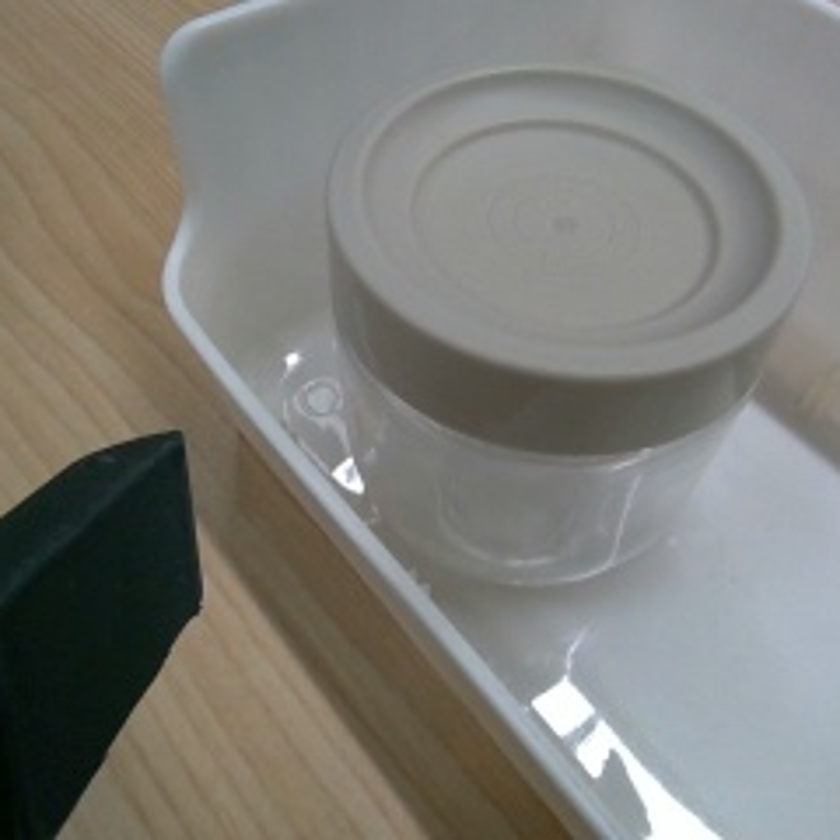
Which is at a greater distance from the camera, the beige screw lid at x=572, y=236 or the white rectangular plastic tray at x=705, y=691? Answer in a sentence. Measured from the camera, the farther of the beige screw lid at x=572, y=236 and the white rectangular plastic tray at x=705, y=691 is the white rectangular plastic tray.
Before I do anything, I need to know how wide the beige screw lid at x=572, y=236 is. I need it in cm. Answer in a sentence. Edge to edge, the beige screw lid at x=572, y=236 spans 7.2 centimetres.
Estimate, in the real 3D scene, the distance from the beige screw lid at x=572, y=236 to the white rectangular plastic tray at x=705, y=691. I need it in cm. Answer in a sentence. A straight line from the beige screw lid at x=572, y=236 to the white rectangular plastic tray at x=705, y=691 would be 10.4 centimetres long.
